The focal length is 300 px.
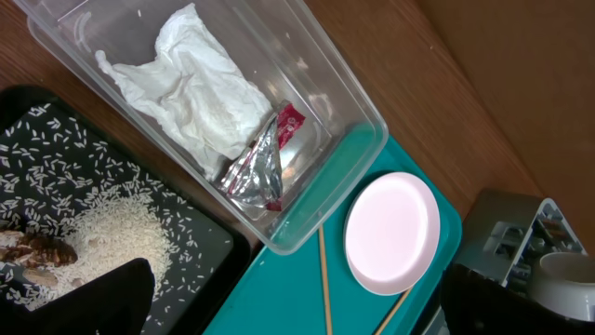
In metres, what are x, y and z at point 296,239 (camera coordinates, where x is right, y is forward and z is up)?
(-0.002, 0.299, -0.070)

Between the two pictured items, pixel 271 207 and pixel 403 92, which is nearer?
pixel 271 207

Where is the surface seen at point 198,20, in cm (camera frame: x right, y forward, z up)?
(-10.8, 32.4, 15.9)

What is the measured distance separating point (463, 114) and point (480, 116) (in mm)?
48

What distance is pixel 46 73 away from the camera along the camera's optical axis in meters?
0.286

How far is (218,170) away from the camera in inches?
13.26

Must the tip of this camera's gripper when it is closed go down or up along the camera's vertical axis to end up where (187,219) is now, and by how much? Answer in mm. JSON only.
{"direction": "down", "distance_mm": 24}

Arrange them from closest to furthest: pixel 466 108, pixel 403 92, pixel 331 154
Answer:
pixel 331 154
pixel 403 92
pixel 466 108

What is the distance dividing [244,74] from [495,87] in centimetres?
44.0

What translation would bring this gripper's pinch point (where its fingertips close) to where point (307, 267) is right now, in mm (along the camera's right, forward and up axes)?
(13, 319, -102)

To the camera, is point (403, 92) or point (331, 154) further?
point (403, 92)

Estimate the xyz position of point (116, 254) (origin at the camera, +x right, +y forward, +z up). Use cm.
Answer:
(-19.0, 31.4, -9.0)

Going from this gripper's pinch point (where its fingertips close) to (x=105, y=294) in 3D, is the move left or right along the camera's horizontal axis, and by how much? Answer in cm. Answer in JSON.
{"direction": "left", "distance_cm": 4.6}

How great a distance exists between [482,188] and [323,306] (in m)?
0.386

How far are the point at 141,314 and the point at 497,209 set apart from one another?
594mm

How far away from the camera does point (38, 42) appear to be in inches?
11.14

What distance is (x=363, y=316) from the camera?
1.507 feet

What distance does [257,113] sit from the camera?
0.342 meters

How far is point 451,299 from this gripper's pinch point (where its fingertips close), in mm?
47

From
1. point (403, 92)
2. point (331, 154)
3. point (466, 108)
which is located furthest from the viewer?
point (466, 108)

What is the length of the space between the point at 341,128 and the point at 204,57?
0.652 feet

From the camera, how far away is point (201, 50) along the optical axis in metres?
0.322

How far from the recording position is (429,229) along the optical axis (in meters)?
0.502

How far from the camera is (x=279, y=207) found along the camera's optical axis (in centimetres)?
36.4

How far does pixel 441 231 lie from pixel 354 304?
20.5 centimetres

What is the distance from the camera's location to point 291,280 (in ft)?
1.327

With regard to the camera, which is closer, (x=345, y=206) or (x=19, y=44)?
(x=19, y=44)
